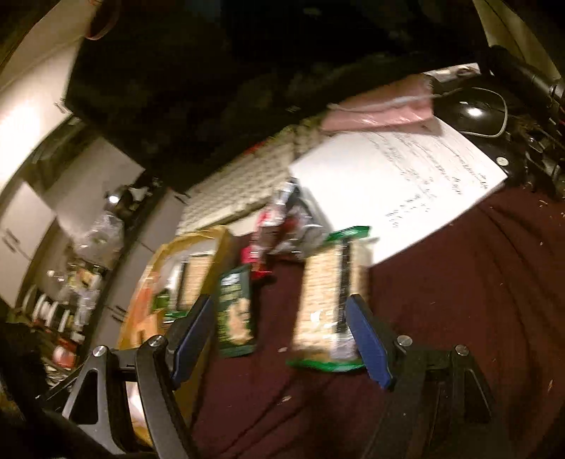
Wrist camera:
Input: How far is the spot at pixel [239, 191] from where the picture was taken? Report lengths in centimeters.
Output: Approximately 32.1 centimeters.
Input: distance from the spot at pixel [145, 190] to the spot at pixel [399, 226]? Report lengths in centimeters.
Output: Approximately 151.1 centimeters.
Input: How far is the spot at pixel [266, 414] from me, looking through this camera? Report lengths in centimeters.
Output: Approximately 12.5 centimeters.
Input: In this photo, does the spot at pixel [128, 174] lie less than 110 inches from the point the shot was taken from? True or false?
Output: True.
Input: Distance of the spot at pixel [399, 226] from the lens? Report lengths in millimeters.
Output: Approximately 152 millimeters.
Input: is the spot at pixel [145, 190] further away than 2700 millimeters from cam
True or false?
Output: False.
